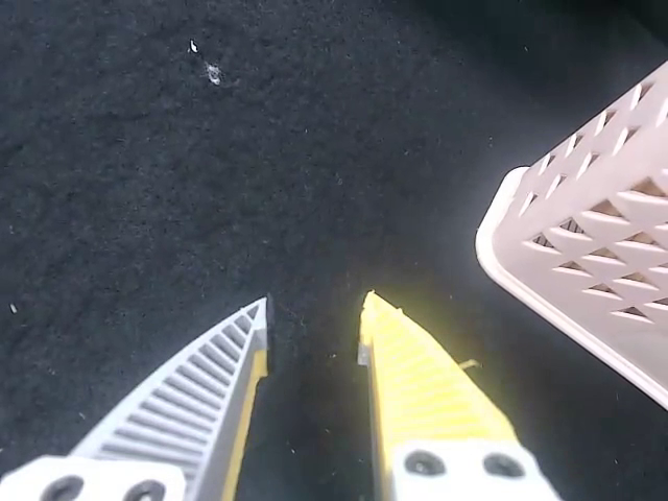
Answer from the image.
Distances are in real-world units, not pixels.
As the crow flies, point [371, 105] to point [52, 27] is 5.7 inches.
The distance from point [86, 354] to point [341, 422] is 3.6 inches.
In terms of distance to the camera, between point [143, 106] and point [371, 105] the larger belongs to point [371, 105].
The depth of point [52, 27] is 7.8 inches.
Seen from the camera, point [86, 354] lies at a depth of 6.2 inches.
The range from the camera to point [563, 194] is 7.3 inches.
